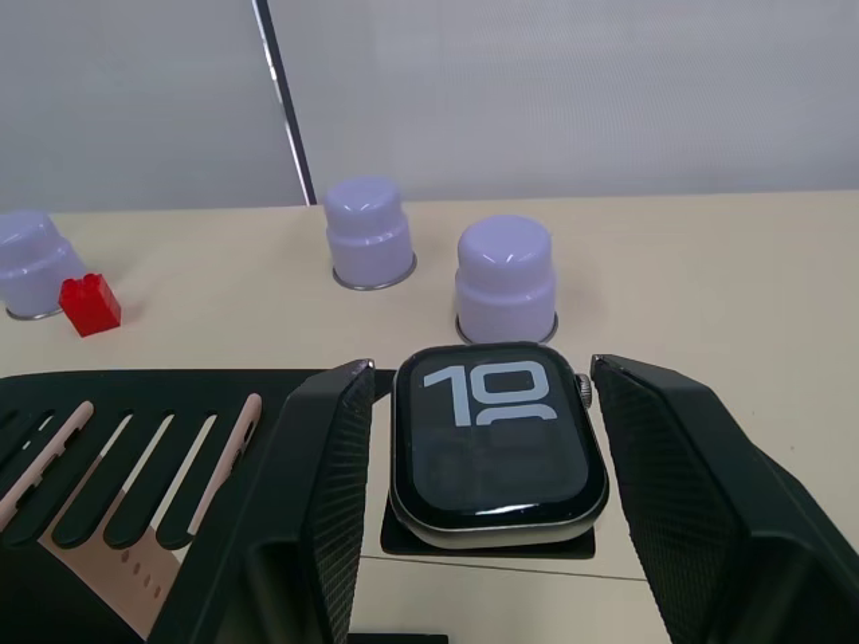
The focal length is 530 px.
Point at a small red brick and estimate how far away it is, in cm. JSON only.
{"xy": [89, 302], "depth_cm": 42.2}
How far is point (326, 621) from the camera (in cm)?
6.4
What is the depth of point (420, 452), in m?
0.086
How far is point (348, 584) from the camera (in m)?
0.077
